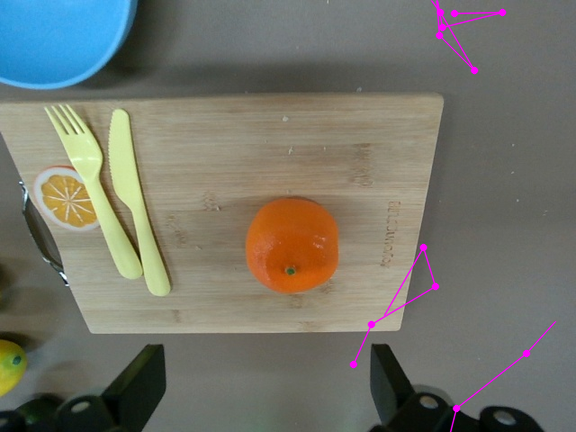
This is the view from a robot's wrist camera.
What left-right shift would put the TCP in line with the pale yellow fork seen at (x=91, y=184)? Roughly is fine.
15 centimetres left
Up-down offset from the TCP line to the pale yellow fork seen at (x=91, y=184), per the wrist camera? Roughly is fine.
8 centimetres up
